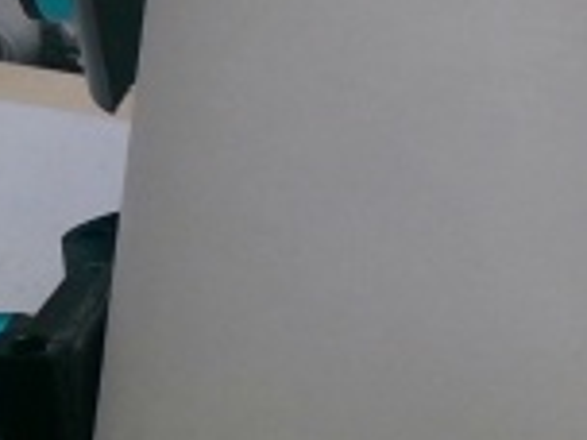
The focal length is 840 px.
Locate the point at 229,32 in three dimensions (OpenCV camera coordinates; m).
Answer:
(-0.005, -0.015, 0.070)

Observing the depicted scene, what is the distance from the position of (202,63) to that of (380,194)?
0.82 inches

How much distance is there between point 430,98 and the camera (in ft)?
0.204

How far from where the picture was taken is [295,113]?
6.3 cm

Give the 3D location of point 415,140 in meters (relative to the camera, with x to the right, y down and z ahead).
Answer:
(0.009, -0.006, 0.061)

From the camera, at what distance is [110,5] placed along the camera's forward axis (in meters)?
0.141

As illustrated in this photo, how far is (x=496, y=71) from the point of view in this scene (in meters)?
0.064

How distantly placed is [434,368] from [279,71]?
26mm

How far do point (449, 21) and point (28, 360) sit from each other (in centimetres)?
4.5

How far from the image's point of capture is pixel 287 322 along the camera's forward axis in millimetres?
56

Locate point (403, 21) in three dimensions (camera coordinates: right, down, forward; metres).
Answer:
(0.009, -0.015, 0.066)

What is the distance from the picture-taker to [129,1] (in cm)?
14.3

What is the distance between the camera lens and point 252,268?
5.9cm

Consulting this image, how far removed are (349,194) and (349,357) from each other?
12 mm

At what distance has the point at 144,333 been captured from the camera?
62 mm

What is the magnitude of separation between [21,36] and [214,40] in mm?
1952

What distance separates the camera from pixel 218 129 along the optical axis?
2.59 inches
